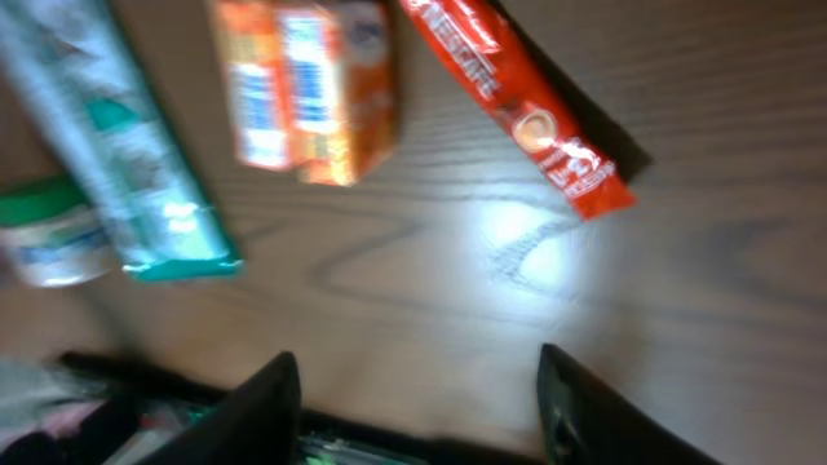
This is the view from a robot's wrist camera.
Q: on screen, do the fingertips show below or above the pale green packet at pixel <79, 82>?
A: below
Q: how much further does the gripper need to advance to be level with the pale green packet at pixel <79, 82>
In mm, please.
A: 243
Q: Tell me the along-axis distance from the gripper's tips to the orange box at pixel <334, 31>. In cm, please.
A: 11.0
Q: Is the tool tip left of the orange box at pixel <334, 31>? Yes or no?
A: no
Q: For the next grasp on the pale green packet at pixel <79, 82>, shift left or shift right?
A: left
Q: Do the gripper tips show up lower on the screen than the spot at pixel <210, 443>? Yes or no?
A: no
